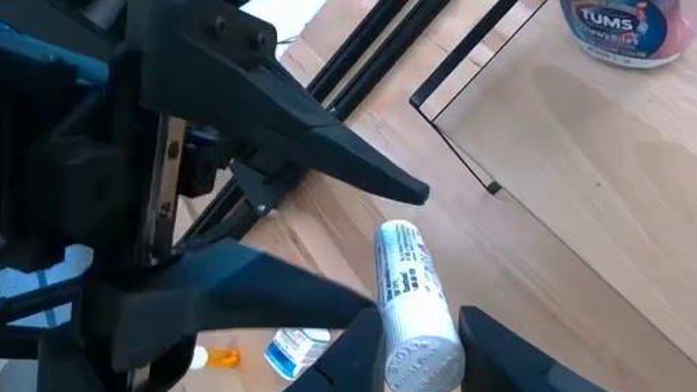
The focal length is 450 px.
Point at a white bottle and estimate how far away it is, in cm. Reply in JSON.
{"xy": [424, 348], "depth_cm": 9.1}
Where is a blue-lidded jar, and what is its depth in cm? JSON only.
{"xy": [635, 33], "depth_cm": 23.3}
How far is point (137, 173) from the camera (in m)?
0.135
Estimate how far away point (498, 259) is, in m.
0.434
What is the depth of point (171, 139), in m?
0.136
